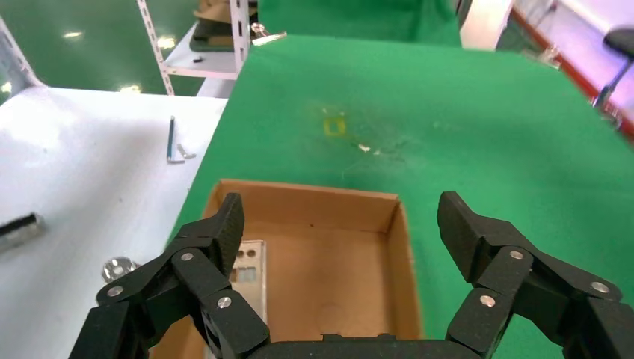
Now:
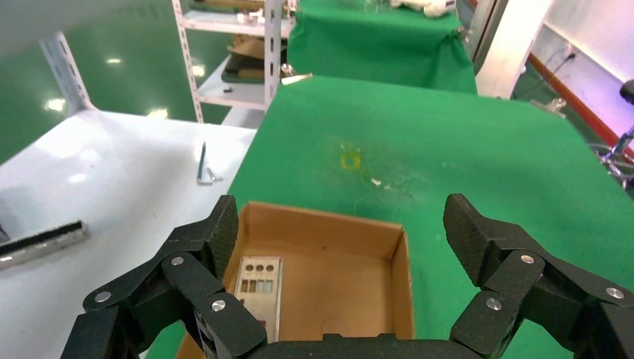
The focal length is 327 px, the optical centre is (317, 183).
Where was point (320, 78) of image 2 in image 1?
[295, 38]
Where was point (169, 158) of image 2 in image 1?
[133, 137]
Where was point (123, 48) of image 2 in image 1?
[80, 20]
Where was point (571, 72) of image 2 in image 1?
[552, 25]
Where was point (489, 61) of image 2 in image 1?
[472, 15]
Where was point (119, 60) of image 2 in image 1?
[77, 33]
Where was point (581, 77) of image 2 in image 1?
[562, 30]
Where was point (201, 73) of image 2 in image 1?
[171, 46]
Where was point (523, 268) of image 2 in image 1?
on the gripper
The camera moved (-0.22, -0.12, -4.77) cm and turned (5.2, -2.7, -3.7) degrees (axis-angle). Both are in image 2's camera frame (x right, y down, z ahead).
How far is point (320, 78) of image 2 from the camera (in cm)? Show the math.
Same point in image 1: (295, 38)
Lens distortion: small
Corrected for the turn = (295, 38) rotated by (-5.2, 2.7, 3.7) degrees = (319, 72)
Shift in y = 72 - 78 = -6 px, too small to triangulate
Depth by eye ≈ 73.3 cm
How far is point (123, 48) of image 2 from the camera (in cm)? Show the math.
Same point in image 1: (80, 20)
Lens distortion: small
Corrected for the turn = (80, 20) rotated by (-5.2, 2.7, 3.7) degrees = (121, 47)
Shift in x = 121 - 123 = -2 px, too small to triangulate
Depth by eye ≈ 255.3 cm
